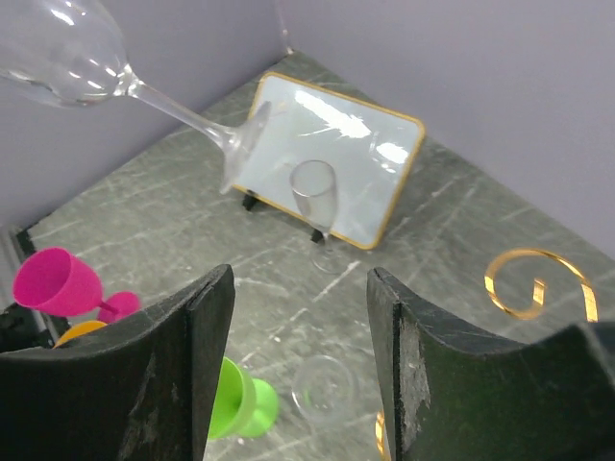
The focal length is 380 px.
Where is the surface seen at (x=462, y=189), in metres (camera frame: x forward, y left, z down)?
(0.647, -0.254, -0.065)

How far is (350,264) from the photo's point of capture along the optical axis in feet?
1.999

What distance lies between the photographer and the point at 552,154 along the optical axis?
52.3cm

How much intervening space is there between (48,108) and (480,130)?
74.7cm

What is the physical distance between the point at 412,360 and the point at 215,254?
1.958 feet

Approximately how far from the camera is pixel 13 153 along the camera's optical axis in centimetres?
67.8

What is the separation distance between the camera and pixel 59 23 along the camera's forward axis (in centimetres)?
19.0

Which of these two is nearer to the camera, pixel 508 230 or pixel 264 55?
pixel 508 230

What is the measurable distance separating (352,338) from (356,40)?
21.18 inches

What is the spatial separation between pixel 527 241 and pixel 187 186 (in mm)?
609

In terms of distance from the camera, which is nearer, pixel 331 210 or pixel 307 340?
pixel 331 210

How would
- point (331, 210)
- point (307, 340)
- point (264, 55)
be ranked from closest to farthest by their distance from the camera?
point (331, 210) → point (307, 340) → point (264, 55)

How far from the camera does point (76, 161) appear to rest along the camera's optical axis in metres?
0.762

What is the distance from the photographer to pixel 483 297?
55.4 centimetres

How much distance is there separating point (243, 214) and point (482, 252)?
1.341 feet

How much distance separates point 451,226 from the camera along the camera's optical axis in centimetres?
61.7

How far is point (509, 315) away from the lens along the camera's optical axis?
536mm

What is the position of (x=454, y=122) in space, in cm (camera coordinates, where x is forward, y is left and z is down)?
(64.0, -23.7, -17.9)

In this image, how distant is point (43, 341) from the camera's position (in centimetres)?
60.3

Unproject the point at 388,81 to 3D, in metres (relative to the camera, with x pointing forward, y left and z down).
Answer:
(0.710, -0.140, -0.277)

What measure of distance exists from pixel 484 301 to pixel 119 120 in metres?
0.756

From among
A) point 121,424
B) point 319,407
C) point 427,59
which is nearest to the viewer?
point 121,424

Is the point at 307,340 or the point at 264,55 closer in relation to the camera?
the point at 307,340
